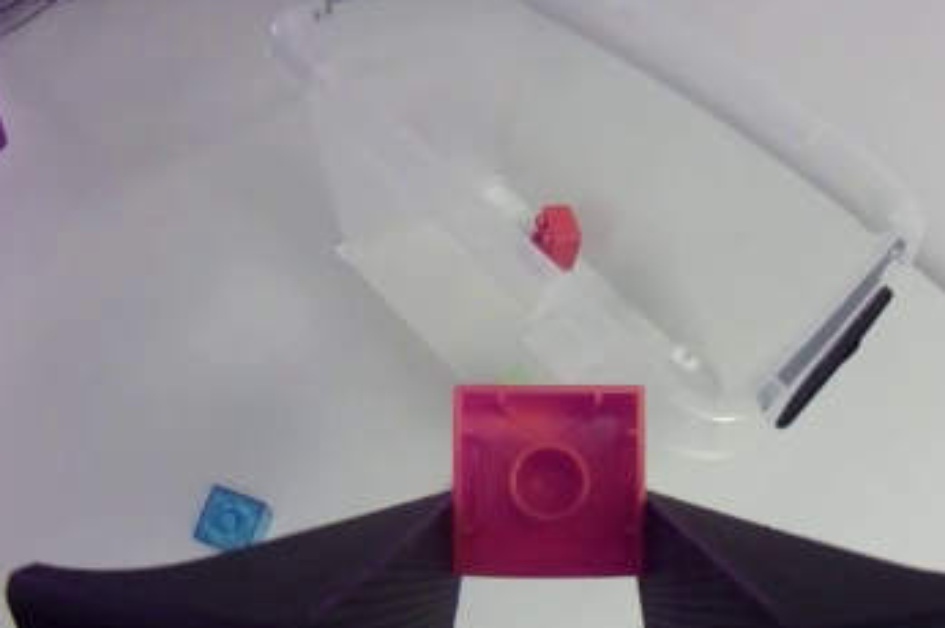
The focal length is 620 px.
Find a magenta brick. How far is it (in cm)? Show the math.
Pixel: (553, 476)
Endpoints: (454, 480), (643, 480)
Size in pixels = 643 − 454 = 189 px
Actual size ≈ 3.2 cm
Distance from the camera = focal length × actual size ÷ size in pixels = 620 × 3.2 ÷ 189 = 10.5 cm
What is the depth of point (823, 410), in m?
0.40
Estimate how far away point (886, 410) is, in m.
0.41
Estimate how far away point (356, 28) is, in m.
0.28
